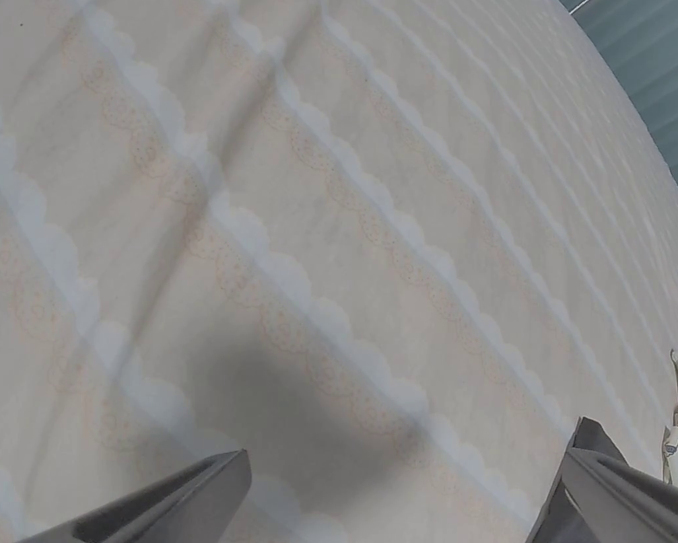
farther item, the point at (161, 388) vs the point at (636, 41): the point at (636, 41)
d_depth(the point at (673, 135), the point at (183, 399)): 817 millimeters
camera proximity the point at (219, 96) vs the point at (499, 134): the point at (219, 96)
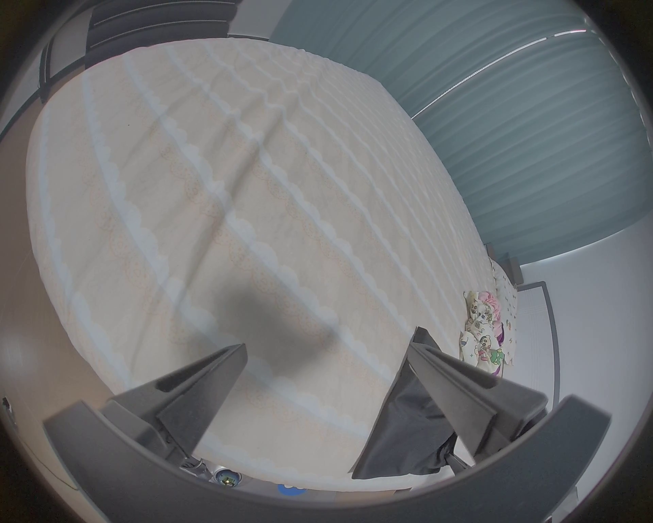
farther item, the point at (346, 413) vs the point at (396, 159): the point at (396, 159)
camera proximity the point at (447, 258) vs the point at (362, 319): the point at (362, 319)
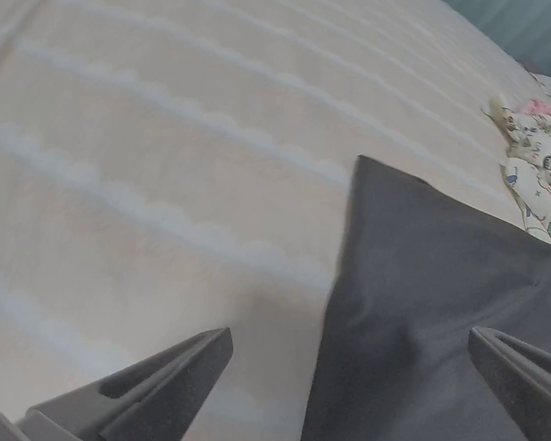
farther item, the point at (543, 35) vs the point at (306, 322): the point at (543, 35)
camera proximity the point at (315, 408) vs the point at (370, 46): the point at (315, 408)
